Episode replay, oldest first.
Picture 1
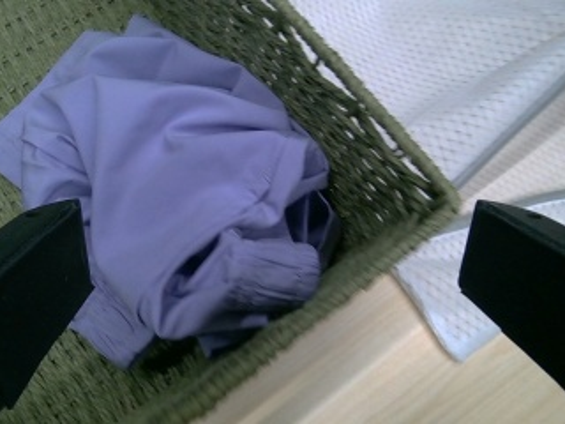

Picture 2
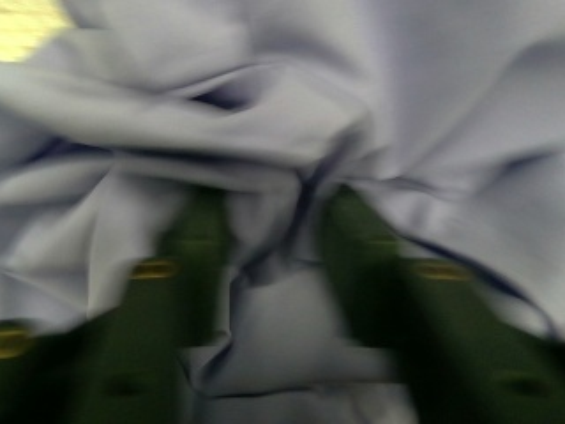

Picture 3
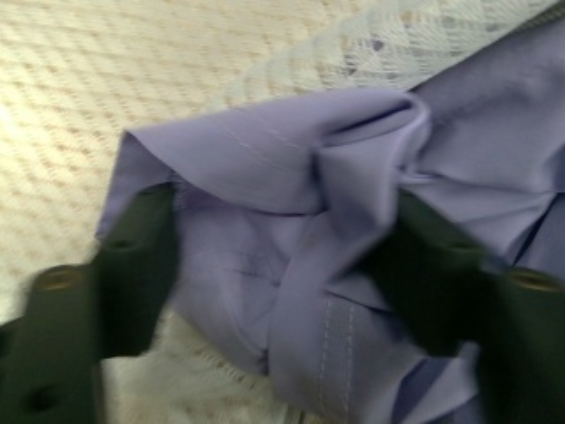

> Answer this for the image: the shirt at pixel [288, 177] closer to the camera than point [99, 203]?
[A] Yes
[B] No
A
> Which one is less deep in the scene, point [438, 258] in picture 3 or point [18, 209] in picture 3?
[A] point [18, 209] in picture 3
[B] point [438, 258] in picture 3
B
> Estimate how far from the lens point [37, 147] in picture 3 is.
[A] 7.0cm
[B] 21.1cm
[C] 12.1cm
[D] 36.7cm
C
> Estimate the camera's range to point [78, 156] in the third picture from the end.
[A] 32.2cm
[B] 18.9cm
B
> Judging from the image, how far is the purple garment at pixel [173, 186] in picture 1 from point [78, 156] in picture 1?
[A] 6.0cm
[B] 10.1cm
A
